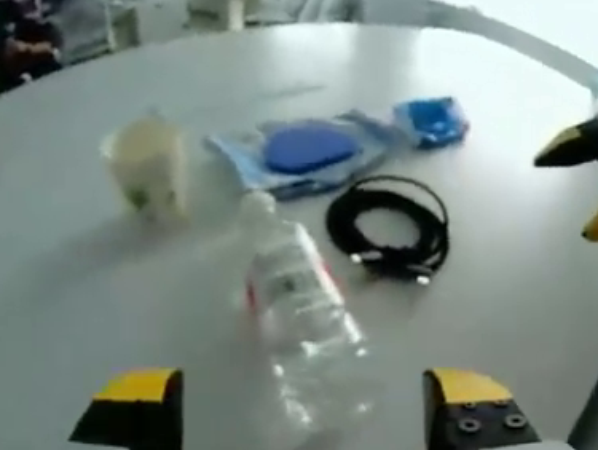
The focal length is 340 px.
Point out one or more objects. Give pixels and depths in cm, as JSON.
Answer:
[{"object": "table", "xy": [31, 288], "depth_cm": 22.2}, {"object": "bottle", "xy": [303, 321], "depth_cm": 17.6}]

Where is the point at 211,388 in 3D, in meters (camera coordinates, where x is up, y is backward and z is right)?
(-0.100, -0.186, -0.054)

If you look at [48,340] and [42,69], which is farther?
[42,69]

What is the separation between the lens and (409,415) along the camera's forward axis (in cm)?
17.7

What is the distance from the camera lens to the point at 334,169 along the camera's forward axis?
1.170 ft

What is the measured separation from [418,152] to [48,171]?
48.3cm

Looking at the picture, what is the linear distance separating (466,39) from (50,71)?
2520 mm

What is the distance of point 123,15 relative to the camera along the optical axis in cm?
222.8

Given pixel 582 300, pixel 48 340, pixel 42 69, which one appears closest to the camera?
pixel 48 340

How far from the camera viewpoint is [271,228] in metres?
0.23

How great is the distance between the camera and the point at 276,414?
17.7 centimetres

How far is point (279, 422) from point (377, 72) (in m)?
0.68

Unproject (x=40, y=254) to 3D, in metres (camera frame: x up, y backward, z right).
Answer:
(-0.026, -0.251, -0.244)

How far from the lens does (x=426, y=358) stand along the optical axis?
20.7 centimetres

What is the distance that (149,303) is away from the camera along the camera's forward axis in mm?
227

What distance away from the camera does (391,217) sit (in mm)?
313

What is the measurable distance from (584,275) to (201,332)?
1.231 feet

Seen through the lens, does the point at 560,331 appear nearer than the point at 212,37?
Yes
